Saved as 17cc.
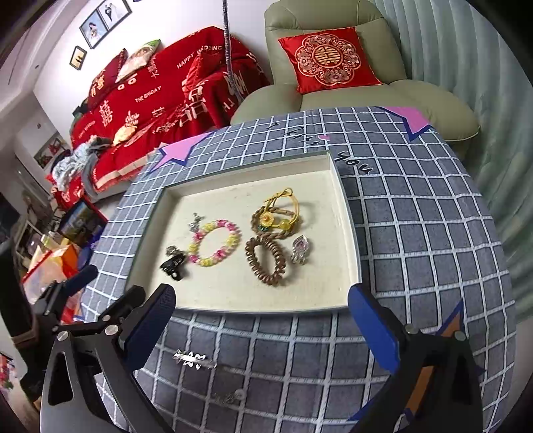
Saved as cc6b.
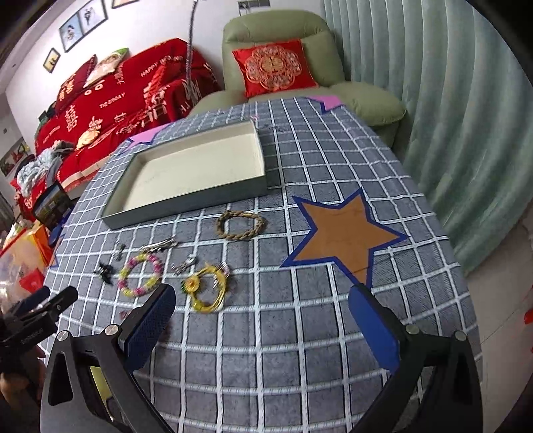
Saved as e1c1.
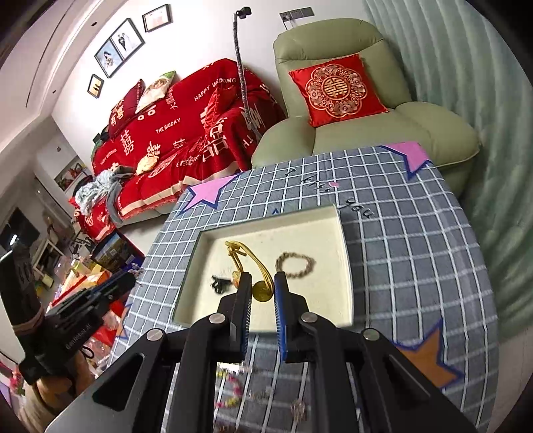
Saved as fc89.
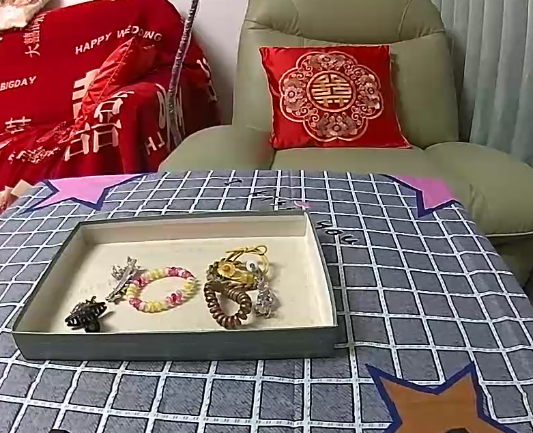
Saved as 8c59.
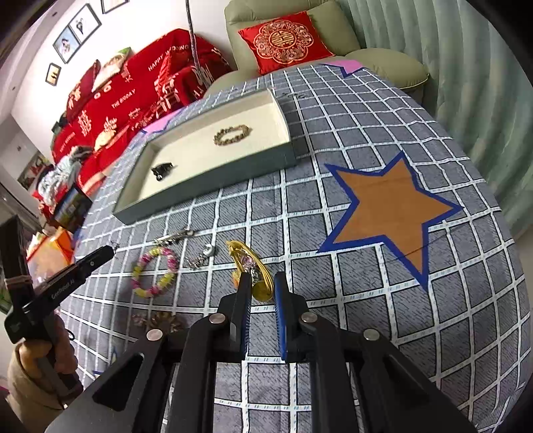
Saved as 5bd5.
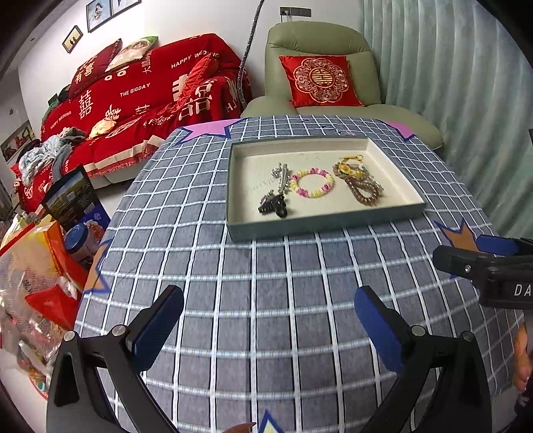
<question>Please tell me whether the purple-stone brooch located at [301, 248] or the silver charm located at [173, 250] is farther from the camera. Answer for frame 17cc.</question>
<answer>The silver charm</answer>
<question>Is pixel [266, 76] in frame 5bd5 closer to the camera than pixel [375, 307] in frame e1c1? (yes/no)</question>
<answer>No</answer>
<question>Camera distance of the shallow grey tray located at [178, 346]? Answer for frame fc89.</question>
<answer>32.4 centimetres</answer>
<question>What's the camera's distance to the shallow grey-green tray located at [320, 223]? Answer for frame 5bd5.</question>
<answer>24.2 centimetres</answer>
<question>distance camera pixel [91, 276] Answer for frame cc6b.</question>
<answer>24.5 centimetres</answer>
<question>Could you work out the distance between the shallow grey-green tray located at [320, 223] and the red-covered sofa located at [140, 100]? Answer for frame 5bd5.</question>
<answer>173.0 centimetres</answer>
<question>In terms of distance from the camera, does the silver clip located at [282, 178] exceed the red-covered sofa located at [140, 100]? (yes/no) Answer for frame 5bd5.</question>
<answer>No</answer>
